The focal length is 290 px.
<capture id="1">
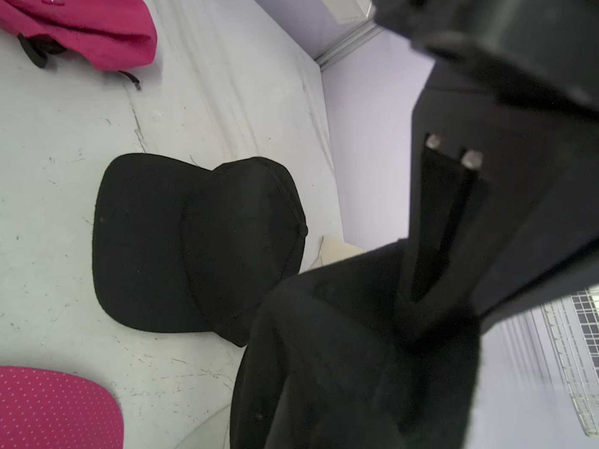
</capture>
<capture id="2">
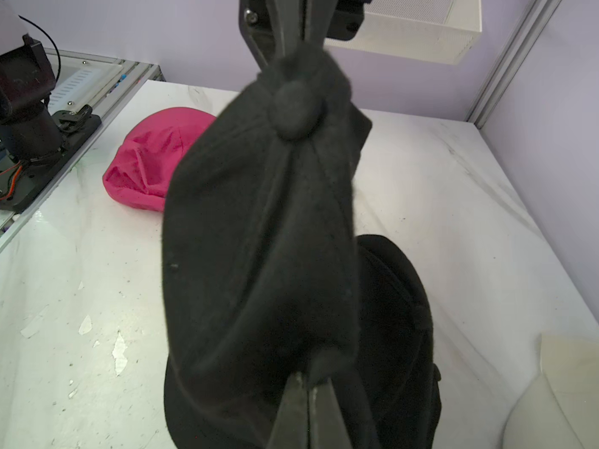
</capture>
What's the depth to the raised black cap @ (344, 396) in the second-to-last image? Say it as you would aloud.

Seven centimetres.

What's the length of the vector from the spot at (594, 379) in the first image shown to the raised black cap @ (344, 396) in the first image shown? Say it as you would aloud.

Fifty-three centimetres.

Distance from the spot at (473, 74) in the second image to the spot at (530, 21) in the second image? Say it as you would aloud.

Eleven centimetres.

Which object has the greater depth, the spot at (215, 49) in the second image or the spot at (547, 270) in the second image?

The spot at (215, 49) in the second image.

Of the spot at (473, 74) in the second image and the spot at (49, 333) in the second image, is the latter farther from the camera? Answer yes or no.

No.

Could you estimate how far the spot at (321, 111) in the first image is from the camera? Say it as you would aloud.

Seventy-one centimetres.

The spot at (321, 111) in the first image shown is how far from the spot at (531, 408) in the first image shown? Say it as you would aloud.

Sixty-seven centimetres.

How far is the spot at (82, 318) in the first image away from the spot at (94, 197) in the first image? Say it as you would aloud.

Ten centimetres.

